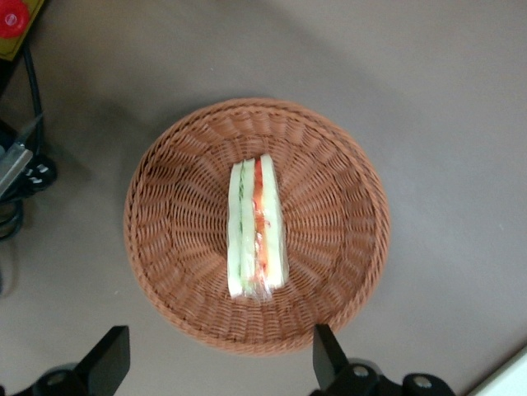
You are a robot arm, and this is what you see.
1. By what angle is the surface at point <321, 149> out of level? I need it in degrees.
60
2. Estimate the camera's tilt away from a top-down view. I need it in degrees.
11
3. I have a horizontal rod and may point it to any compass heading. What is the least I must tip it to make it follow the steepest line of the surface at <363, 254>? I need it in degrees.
63
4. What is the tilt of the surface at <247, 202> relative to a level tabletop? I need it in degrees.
49
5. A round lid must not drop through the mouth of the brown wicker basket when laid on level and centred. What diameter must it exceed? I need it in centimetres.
27.4
